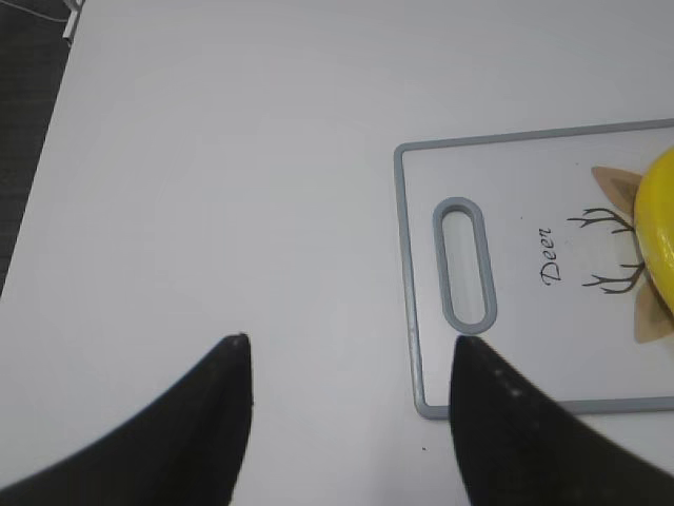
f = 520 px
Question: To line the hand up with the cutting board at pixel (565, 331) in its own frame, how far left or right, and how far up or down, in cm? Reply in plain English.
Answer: Shift 16.2 centimeters right and 12.7 centimeters down.

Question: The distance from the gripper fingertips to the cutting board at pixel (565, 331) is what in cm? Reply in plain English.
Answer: Roughly 31.2 centimeters.

